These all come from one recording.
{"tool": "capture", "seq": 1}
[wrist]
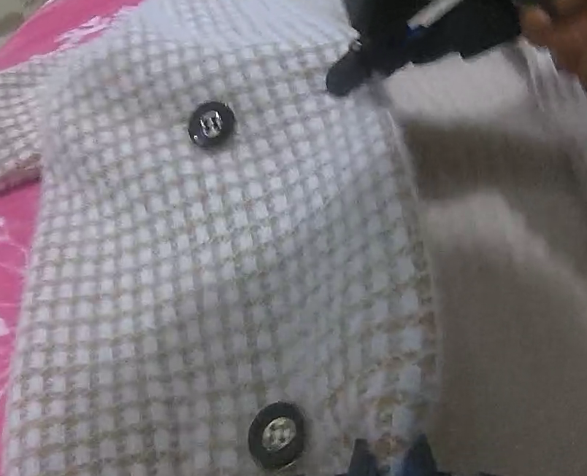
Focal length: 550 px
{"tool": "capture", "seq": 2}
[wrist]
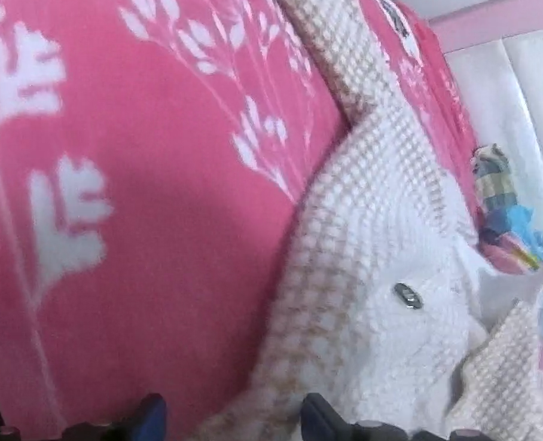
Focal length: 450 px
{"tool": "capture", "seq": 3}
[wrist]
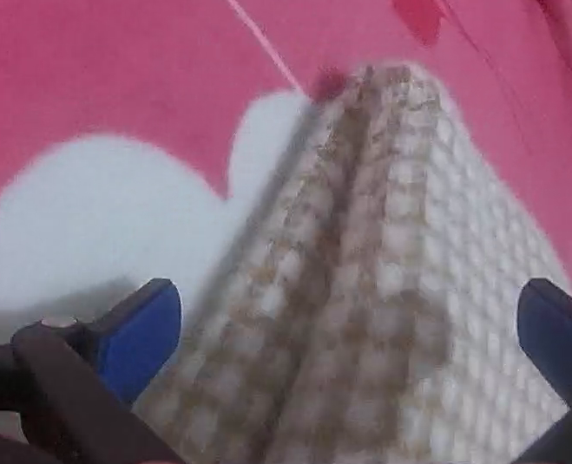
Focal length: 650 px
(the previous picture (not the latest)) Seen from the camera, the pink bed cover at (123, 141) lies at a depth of 17.0 cm.
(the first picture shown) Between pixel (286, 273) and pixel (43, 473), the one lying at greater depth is pixel (286, 273).
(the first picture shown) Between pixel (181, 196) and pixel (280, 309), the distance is 9.3 cm.
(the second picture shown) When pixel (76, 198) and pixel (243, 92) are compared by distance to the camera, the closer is pixel (76, 198).
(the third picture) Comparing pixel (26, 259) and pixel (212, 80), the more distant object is pixel (212, 80).
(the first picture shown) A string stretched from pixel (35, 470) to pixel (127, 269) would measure 10.4 cm.
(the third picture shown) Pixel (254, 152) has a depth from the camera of 21.2 cm.
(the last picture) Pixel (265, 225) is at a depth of 21.1 cm.
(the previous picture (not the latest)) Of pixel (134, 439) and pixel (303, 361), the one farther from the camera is pixel (303, 361).
